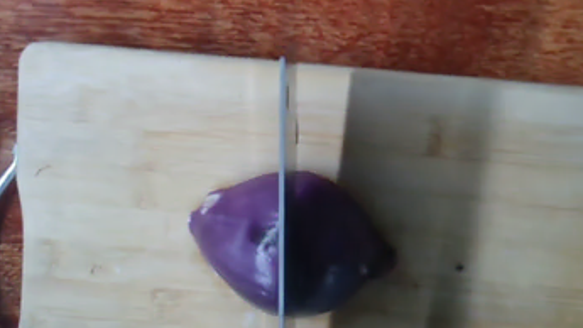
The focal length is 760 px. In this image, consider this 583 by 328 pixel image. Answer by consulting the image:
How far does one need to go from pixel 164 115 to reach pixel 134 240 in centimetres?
6.5

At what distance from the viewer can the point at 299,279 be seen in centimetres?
34.9

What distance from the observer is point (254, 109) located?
0.370 m

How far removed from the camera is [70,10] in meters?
0.381

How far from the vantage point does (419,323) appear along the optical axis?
0.384 m

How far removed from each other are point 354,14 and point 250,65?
58 millimetres

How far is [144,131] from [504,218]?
0.594 ft

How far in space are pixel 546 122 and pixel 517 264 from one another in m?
0.071

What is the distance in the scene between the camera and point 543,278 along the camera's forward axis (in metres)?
0.377

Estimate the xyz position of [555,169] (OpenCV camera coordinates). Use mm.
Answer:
(127, 3, 368)

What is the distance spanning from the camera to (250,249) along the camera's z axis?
0.357m

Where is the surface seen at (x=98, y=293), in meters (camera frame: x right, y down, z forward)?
(-0.098, 0.066, 0.389)

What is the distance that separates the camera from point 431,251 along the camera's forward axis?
0.377 metres

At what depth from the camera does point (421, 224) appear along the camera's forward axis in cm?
37.5

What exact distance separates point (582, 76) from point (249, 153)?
0.168 meters

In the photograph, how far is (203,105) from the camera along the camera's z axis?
1.216 feet

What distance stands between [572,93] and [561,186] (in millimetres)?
45

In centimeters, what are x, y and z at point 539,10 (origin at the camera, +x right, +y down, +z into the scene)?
(12.1, -7.5, 37.1)
